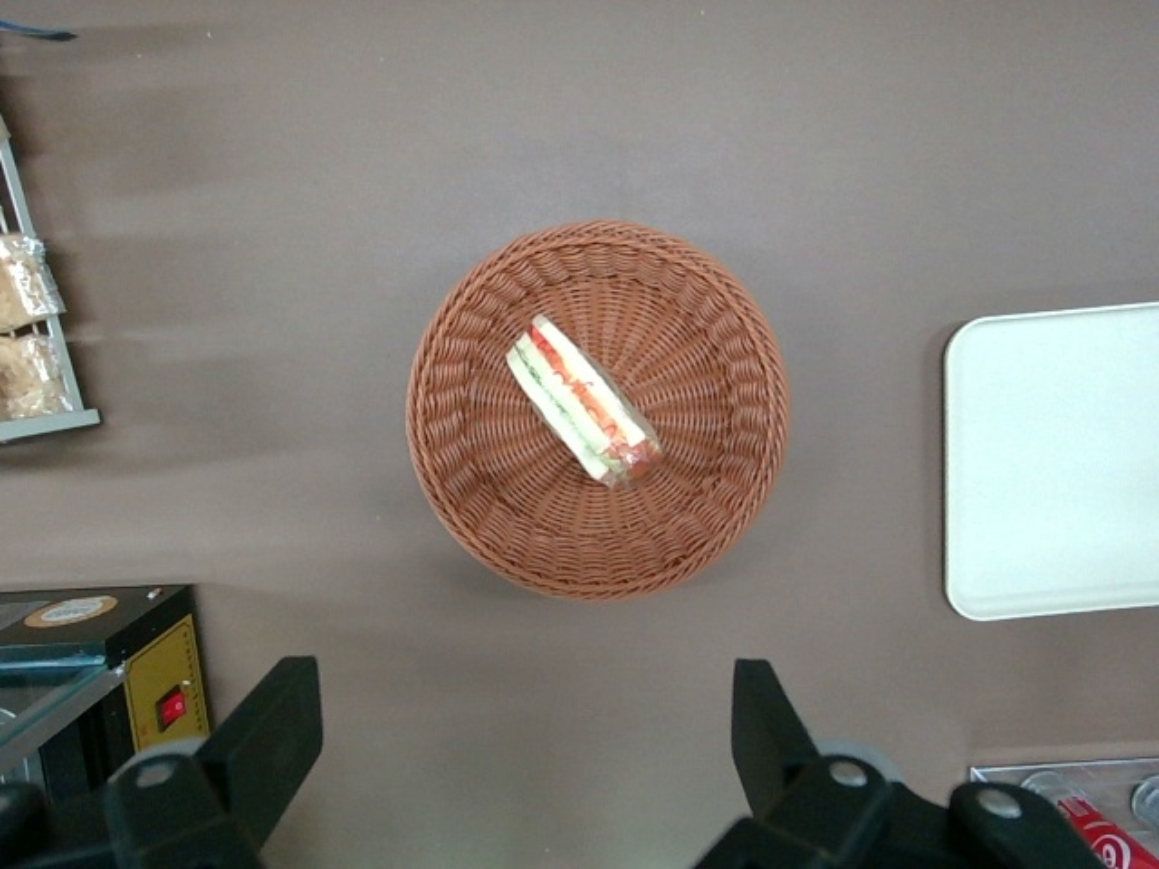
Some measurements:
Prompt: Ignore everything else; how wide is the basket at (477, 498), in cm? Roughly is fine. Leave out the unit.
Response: 29

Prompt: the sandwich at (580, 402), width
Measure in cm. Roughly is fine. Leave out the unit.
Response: 5

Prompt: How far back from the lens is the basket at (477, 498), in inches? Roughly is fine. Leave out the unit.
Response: 23

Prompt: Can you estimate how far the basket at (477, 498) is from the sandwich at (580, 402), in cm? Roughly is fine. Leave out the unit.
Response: 14

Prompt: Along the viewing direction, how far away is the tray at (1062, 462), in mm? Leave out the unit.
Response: 601

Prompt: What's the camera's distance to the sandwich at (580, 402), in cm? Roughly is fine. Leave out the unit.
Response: 49

